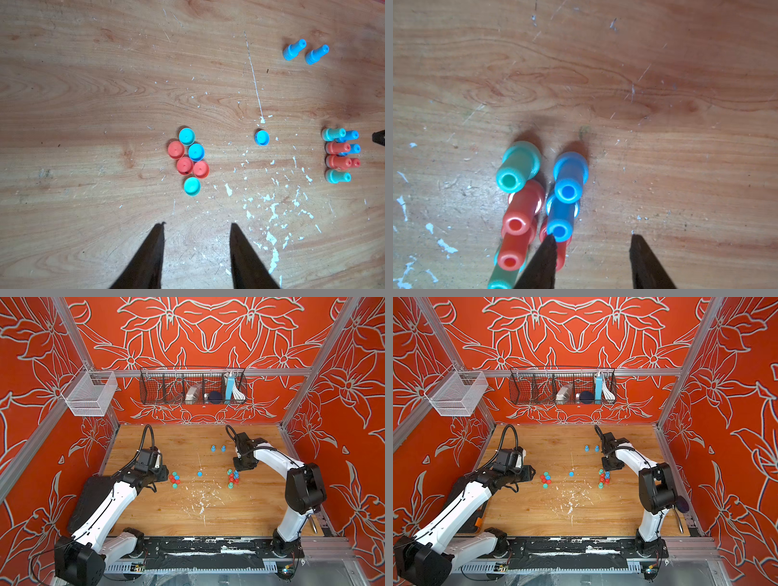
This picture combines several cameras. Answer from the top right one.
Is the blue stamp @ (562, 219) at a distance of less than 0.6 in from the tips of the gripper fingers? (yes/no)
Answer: No.
